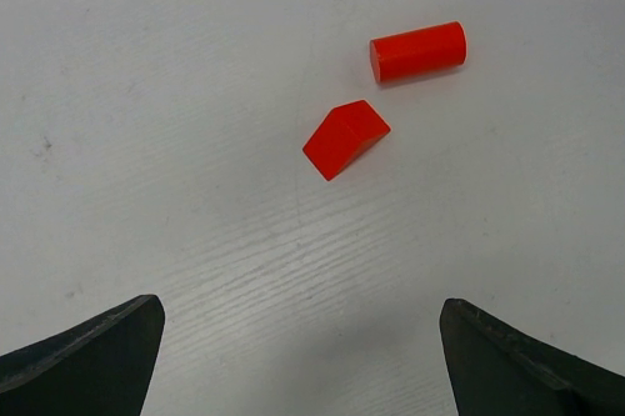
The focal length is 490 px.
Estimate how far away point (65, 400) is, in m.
0.095
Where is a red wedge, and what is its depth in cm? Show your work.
Position in the image: (345, 139)
Opposite edges: (312, 161), (373, 110)
Apparent size = sqrt((373 - 312)^2 + (161 - 110)^2) = 80 px
True size: about 4.5 cm
Distance from the camera = focal length * true size / apparent size = 490 * 4.5 / 80 = 27.6 cm
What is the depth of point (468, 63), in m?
0.288
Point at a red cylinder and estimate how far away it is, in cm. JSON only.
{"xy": [419, 51], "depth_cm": 26.8}
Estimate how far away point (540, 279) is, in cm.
27.4
